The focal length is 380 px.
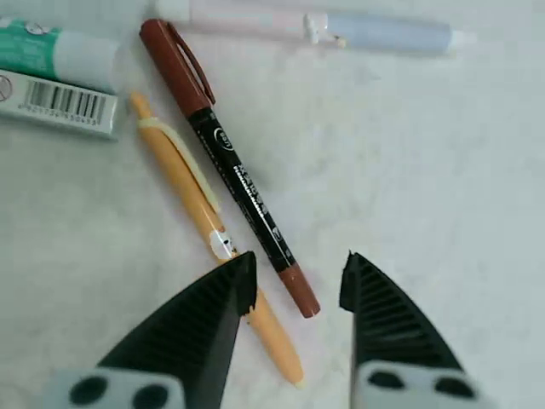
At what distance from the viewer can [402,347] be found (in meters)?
0.088

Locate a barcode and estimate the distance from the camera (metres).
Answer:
(60,85), 0.157 metres

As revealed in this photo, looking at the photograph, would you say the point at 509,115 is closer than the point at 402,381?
No

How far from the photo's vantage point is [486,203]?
20.0cm

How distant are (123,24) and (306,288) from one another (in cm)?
14.6

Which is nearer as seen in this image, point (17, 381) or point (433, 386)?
point (433, 386)

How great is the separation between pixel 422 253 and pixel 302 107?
95 mm

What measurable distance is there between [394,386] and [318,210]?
11.7cm

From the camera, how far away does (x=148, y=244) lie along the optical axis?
175 mm

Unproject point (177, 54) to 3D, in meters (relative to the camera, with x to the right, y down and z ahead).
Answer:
(-0.045, -0.065, 0.167)

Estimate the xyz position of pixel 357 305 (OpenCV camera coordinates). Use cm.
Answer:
(2.1, 2.8, 10.7)

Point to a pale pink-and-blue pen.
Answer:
[341,29]

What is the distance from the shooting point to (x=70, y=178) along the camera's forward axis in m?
0.170

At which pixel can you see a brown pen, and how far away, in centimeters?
(231, 179), 17.4 centimeters

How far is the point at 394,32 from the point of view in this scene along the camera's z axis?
0.629ft

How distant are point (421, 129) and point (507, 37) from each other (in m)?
0.069

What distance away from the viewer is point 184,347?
0.090 meters

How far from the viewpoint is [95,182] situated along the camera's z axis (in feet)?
0.563

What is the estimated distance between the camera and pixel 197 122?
0.170 m

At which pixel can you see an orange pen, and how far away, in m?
(205,221), 0.173 m
